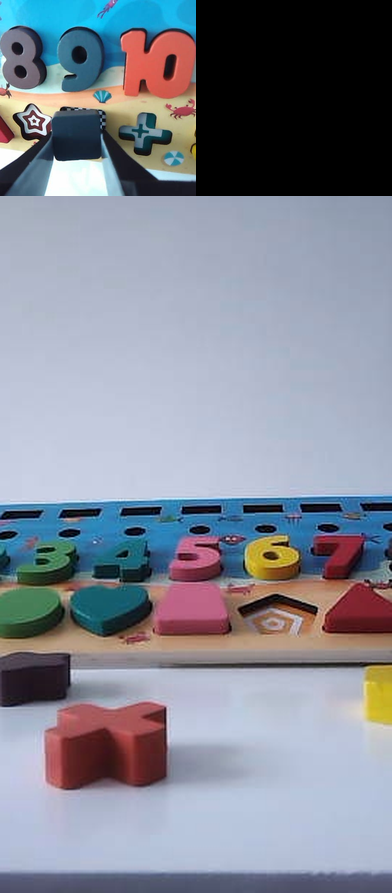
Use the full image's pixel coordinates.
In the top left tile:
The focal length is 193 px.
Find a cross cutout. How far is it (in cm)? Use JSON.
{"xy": [144, 132], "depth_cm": 13.9}
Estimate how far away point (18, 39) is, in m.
0.117
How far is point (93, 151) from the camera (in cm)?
12.3
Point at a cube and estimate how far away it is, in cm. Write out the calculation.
Pixel: (76, 134)
Endpoints: (51, 133), (101, 133)
Size in pixels = 101 − 51 = 50 px
Real size ≈ 3.1 cm
Distance from the camera = focal length × real size ÷ size in pixels = 193 × 3.1 ÷ 50 = 12.0 cm
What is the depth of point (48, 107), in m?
0.141
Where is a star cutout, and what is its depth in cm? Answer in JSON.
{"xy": [35, 121], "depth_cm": 15.4}
